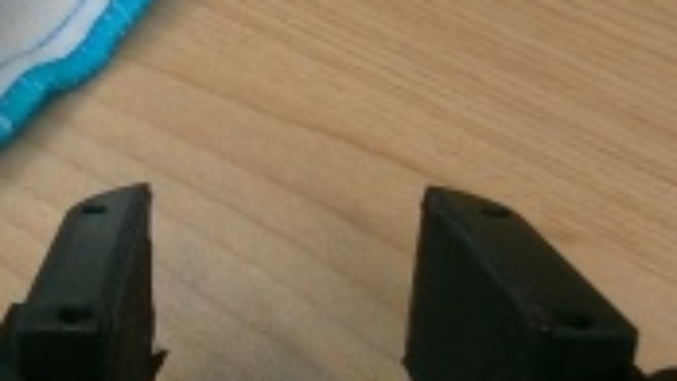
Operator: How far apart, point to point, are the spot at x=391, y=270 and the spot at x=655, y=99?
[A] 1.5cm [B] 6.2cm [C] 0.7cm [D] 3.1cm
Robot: [B] 6.2cm
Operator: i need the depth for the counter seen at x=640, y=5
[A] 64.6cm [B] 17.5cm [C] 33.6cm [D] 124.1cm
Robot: [B] 17.5cm
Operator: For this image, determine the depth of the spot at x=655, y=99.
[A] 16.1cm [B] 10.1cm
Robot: [A] 16.1cm
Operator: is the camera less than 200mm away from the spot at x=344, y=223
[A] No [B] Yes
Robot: [B] Yes
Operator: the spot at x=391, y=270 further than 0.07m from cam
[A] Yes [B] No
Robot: [A] Yes
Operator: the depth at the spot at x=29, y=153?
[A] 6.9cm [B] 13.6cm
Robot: [B] 13.6cm
